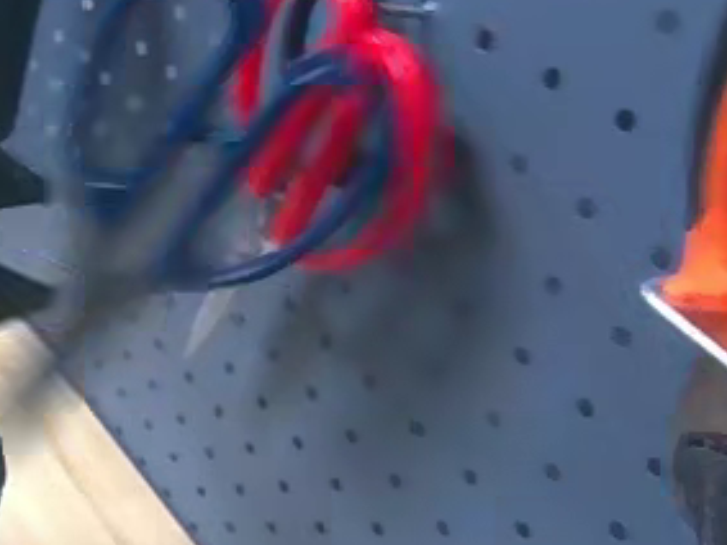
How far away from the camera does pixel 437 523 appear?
32.2cm

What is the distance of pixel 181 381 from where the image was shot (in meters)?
0.429

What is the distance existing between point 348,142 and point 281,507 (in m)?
0.167

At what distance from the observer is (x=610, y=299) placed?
26.0 cm

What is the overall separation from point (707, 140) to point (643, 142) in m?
0.044

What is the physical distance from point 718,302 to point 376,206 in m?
0.105

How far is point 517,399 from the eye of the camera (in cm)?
28.9

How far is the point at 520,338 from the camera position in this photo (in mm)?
284

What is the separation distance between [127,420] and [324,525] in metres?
0.149

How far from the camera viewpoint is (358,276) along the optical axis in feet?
1.080

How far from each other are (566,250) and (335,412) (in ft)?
0.383

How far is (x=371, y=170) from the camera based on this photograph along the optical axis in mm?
276

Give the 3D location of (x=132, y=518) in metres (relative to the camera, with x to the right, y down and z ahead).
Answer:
(-0.107, 0.114, 0.454)

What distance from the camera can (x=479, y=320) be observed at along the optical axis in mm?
293

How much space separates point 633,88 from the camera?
0.809 feet

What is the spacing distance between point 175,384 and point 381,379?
0.136m

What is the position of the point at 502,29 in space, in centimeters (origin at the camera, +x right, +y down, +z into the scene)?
(3.5, -6.1, 27.1)

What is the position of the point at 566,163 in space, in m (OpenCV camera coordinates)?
(0.050, -0.026, 0.263)
